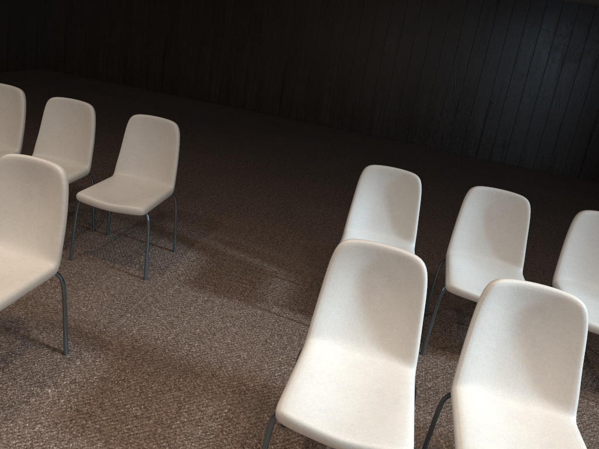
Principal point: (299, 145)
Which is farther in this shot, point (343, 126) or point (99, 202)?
point (343, 126)

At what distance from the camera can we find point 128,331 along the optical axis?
263 cm

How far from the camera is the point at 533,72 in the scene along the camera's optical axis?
7.51 metres

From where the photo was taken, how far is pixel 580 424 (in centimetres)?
251

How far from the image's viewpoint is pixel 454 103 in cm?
785

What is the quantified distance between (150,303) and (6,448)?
106cm

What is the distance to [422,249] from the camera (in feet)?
13.9

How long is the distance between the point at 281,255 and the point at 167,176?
101cm

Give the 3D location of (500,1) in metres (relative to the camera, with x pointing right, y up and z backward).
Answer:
(2.90, 2.08, -7.41)

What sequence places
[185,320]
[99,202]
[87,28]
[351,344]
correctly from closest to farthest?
[351,344]
[185,320]
[99,202]
[87,28]

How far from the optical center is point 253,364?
254 cm

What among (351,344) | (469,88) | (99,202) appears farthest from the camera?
(469,88)

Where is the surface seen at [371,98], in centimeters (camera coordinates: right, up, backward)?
(114, 74, -812)

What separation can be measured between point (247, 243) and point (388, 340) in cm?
197

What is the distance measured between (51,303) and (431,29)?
21.3 feet

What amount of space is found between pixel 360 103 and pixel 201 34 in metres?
2.88

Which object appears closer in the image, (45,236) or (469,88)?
(45,236)

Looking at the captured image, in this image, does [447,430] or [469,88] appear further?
[469,88]

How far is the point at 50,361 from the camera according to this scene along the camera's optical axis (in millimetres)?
2348

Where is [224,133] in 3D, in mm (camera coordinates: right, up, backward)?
(-1001, 158, -6883)

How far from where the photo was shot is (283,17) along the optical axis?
26.8ft

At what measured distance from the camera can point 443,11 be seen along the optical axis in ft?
25.0

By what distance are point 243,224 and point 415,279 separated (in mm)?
2377
